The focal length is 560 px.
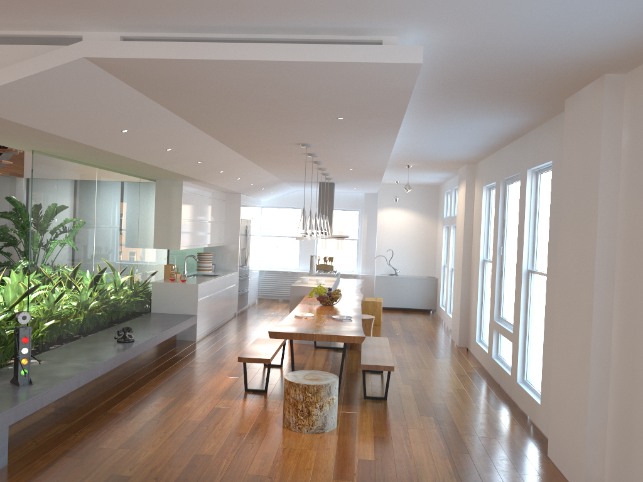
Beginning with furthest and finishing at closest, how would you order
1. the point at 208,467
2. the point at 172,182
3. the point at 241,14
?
the point at 172,182 → the point at 208,467 → the point at 241,14

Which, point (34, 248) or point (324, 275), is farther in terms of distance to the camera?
point (324, 275)

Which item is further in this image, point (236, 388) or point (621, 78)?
point (236, 388)

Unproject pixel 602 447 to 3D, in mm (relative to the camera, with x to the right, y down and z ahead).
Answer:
(1788, 1312, 3543)

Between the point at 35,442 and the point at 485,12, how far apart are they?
4125 mm

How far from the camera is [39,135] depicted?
13.6 ft

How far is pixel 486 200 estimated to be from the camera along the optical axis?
7.59 metres

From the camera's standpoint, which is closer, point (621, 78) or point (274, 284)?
point (621, 78)

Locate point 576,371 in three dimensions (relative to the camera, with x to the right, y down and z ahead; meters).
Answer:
(1.72, 0.88, 3.76)

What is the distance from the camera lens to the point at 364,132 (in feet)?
16.1

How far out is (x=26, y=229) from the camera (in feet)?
24.5

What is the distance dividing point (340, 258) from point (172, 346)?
606cm

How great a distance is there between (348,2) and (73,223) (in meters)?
4.25

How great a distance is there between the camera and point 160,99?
393cm

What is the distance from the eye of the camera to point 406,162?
27.1 ft

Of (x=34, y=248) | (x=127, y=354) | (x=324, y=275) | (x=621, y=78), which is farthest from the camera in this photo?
(x=324, y=275)

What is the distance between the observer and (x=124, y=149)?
5.01 m

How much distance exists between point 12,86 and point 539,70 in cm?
311

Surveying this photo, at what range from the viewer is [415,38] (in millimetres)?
3009

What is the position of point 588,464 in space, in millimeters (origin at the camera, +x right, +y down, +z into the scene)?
(1704, 1428, 3552)

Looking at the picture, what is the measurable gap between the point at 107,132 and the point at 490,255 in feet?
16.9

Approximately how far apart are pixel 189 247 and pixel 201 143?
305 centimetres

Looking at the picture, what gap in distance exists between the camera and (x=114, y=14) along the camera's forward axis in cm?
283
